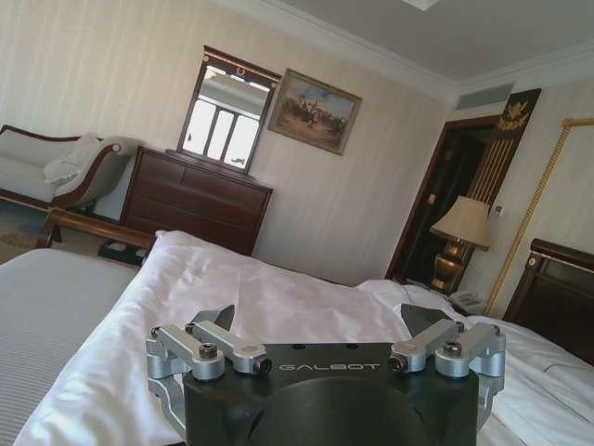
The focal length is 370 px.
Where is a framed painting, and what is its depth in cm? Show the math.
Location: (313, 111)
Edge pixels: (276, 98), (352, 125)
Size in pixels = √((352 − 276)² + (125 − 98)²) = 81 px
Real size ≈ 80.6 cm
Distance = focal length × real size / size in pixels = 370 × 80.6 / 81 = 368.2 cm
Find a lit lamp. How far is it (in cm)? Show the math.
Location: (461, 228)
Edge pixels: (434, 266), (487, 206)
Size in pixels = √((487 − 434)² + (266 − 206)²) = 80 px
Real size ≈ 57.8 cm
Distance = focal length × real size / size in pixels = 370 × 57.8 / 80 = 267.3 cm
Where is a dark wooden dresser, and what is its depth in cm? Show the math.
Location: (190, 199)
Edge pixels: (130, 184), (261, 220)
Size in pixels = √((261 − 130)² + (220 − 184)²) = 136 px
Real size ≈ 113.5 cm
Distance = focal length × real size / size in pixels = 370 × 113.5 / 136 = 308.8 cm
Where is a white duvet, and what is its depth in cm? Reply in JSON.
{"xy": [233, 297], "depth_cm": 119.5}
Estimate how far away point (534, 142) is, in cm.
260.5
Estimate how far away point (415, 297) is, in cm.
190.9
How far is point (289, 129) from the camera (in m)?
3.61
